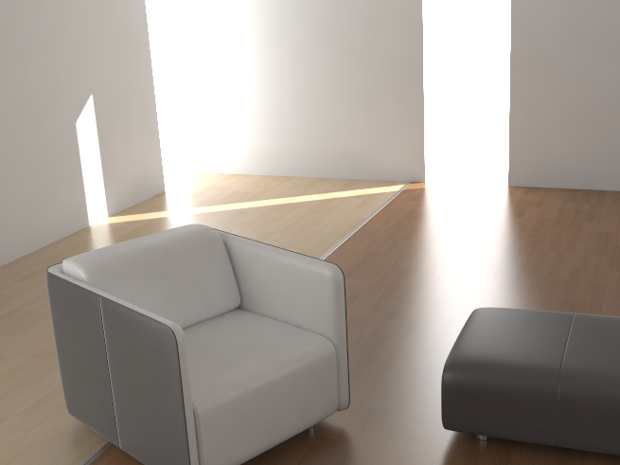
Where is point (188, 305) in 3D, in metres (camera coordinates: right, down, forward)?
(-0.48, 0.29, 3.39)

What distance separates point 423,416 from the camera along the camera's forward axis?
334 cm

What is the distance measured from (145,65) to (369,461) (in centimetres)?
463

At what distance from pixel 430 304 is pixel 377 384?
944 millimetres

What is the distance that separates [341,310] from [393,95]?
161 inches

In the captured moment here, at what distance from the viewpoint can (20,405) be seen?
3.64 metres

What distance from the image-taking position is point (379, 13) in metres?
6.80

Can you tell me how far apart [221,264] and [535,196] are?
11.9ft

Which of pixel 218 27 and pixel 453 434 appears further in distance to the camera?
pixel 218 27

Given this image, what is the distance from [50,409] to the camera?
141 inches

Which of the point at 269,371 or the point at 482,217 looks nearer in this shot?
the point at 269,371

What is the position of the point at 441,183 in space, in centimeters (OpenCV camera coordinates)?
(111, -41, 701)

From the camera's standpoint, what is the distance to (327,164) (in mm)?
7361

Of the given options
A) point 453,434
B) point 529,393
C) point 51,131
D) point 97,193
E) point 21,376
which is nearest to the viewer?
point 529,393

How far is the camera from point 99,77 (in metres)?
6.30

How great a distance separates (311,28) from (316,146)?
1001 millimetres

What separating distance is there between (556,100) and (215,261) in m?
3.94

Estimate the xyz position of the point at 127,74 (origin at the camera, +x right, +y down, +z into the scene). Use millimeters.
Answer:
(-1419, -1231, 6622)

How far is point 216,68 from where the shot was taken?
7500mm

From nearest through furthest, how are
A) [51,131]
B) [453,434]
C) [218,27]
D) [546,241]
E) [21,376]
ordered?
[453,434]
[21,376]
[546,241]
[51,131]
[218,27]

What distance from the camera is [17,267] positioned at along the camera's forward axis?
5446 millimetres

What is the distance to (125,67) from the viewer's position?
6594 millimetres

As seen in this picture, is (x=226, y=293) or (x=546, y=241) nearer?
(x=226, y=293)
